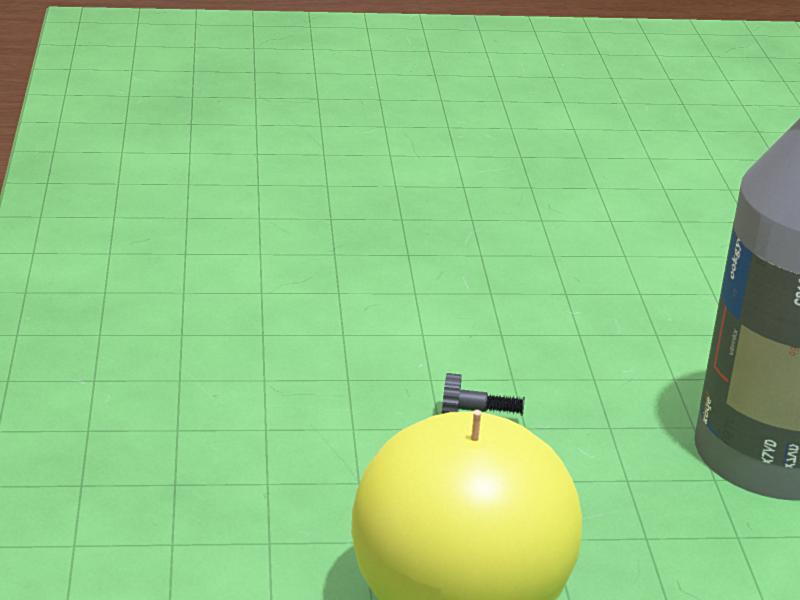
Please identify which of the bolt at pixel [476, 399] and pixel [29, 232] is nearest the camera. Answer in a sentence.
Of the bolt at pixel [476, 399] and pixel [29, 232], the shallower in depth is the bolt at pixel [476, 399].
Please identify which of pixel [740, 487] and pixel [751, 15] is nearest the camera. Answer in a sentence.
Of pixel [740, 487] and pixel [751, 15], the shallower in depth is pixel [740, 487].
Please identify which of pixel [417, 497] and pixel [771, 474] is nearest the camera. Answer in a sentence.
Of pixel [417, 497] and pixel [771, 474], the shallower in depth is pixel [417, 497].
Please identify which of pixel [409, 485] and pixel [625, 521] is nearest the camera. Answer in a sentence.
Of pixel [409, 485] and pixel [625, 521], the shallower in depth is pixel [409, 485].
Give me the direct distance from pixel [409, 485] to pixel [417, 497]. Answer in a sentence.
The distance from pixel [409, 485] to pixel [417, 497] is 5mm.
